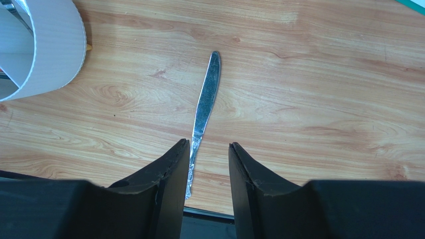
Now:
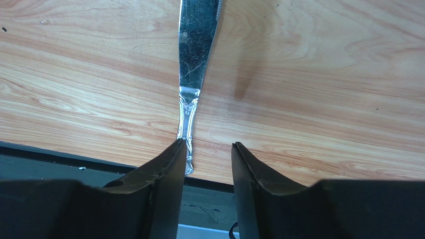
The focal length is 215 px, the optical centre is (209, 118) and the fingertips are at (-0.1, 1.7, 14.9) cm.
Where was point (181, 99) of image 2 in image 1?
[193, 138]
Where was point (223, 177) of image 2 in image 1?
[217, 206]
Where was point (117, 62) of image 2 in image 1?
[158, 126]
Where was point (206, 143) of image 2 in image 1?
[202, 174]
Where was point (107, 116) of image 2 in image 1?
[148, 158]
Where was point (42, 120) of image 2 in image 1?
[110, 166]
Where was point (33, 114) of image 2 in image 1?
[107, 161]
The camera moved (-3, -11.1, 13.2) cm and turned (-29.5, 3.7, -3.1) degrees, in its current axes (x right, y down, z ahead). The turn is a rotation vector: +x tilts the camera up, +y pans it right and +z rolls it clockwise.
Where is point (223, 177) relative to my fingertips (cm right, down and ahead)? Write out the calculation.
Same point in image 1: (217, 206)
Lens distortion: small
Corrected for the turn = (217, 206) rotated by (29.5, -3.7, 3.1) degrees = (201, 91)
Shift in y = 91 − 177 = -86 px
Pixels from centre = 91 − 118 = -27 px
Depth = (focal length × move down − pixels from centre × move ahead) / shift = (215 × (-11.1) − (-27) × 13.2) / (-86) = (-2386.5 − (-356.4)) / (-86) = -2030.1 / (-86) = 23.6 cm
Right of the camera = (x − centre x) × depth / focal length = (223 − 209) × 23.6 / 215 = 1.5 cm
Down from the camera = (y − centre y) × depth / focal length = (177 − 118) × 23.6 / 215 = 6.5 cm
From the fingertips = (right, down, depth) − fingertips = (1.5, 6.5, 23.6) − (-0.1, 1.7, 14.9) = (1.6, 4.8, 8.7) cm
Between the fingers? no
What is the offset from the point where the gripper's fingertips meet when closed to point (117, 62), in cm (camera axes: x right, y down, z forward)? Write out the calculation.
Same point in image 1: (158, 126)
Lens distortion: small
Corrected for the turn = (158, 126) rotated by (29.5, -3.7, 3.1) degrees = (138, 2)
Shift in y = 2 − 62 = -60 px
Pixels from centre = 2 − 118 = -116 px
Depth = (focal length × move down − pixels from centre × move ahead) / shift = (215 × (-11.1) − (-116) × 13.2) / (-60) = (-2386.5 − (-1531.2)) / (-60) = -855.3 / (-60) = 14.3 cm
Right of the camera = (x − centre x) × depth / focal length = (117 − 209) × 14.3 / 215 = -6.1 cm
Down from the camera = (y − centre y) × depth / focal length = (62 − 118) × 14.3 / 215 = -3.7 cm
From the fingertips = (right, down, depth) − fingertips = (-6.1, -3.7, 14.3) − (-0.1, 1.7, 14.9) = (-6.0, -5.4, -0.6) cm
Between the fingers? no
